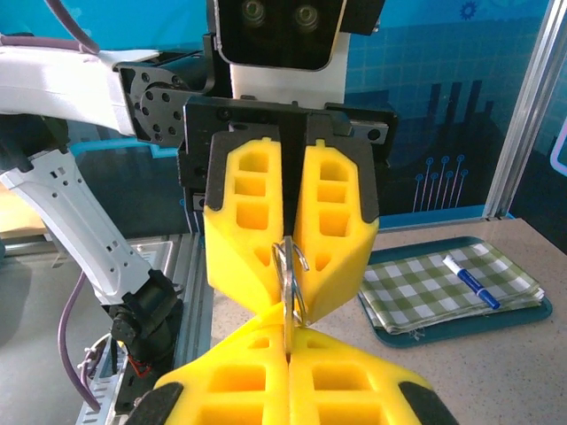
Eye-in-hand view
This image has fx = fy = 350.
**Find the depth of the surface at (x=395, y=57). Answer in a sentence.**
In camera coordinates, the surface at (x=395, y=57) has a depth of 65.3 cm.

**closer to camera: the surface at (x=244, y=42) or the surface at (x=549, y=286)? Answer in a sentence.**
Of the surface at (x=549, y=286) and the surface at (x=244, y=42), the one nearer the lens is the surface at (x=244, y=42).

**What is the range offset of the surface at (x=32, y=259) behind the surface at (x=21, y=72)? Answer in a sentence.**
Relative to the camera, the surface at (x=32, y=259) is deeper than the surface at (x=21, y=72) by 47.6 cm.

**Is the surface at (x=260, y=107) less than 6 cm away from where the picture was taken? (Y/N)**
N

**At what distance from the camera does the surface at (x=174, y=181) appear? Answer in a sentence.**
The surface at (x=174, y=181) lies at roughly 74.1 cm from the camera.

